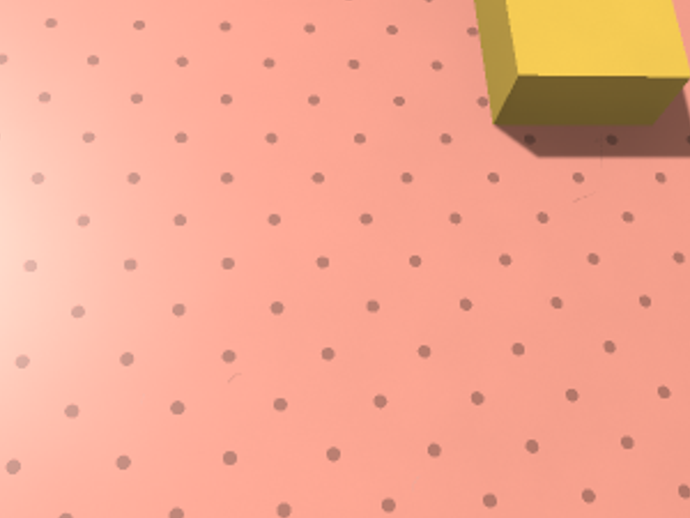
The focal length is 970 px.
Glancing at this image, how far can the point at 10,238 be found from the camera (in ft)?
0.80

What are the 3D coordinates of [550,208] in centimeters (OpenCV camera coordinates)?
(5.6, -1.4, 26.5)

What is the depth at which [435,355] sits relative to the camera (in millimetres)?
245

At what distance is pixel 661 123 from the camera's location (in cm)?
28.0

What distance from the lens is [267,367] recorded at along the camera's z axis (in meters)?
0.24

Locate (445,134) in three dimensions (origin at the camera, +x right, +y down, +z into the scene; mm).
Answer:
(28, -35, 269)

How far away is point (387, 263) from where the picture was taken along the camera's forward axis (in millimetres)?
253

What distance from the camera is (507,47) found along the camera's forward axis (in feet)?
0.84

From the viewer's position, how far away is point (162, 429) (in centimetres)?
23.0

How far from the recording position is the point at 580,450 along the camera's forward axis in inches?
9.46

